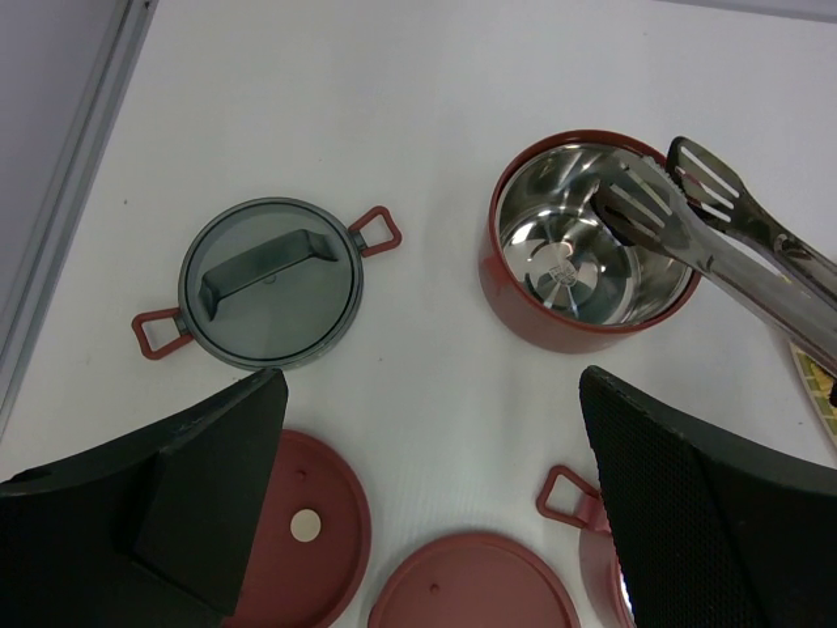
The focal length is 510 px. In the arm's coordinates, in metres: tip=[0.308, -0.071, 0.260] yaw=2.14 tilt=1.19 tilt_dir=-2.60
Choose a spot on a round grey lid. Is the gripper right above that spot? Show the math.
Round grey lid: pixel (268, 280)
Going straight down, the gripper lands at: (415, 444)
Offset right in the picture ≈ -0.116 m
Offset up in the picture ≈ 0.122 m
Picture right, in the arm's axes = (cos(yaw), sin(yaw)) = (cos(2.14), sin(2.14)) = (-0.539, 0.842)
Picture up, in the arm's axes = (-sin(yaw), cos(yaw)) = (-0.842, -0.539)
Move = offset right · picture right + offset up · picture up = -0.116 · (-0.539, 0.842) + 0.122 · (-0.842, -0.539) = (-0.040, -0.163) m
Target = tip + move = (0.308, -0.071) + (-0.040, -0.163) = (0.268, -0.234) m
Length of the move = √((-0.040)² + (-0.163)²) = 0.168 m
Lined up (within 0.02 m)? 0.168 ≥ 0.02, so no
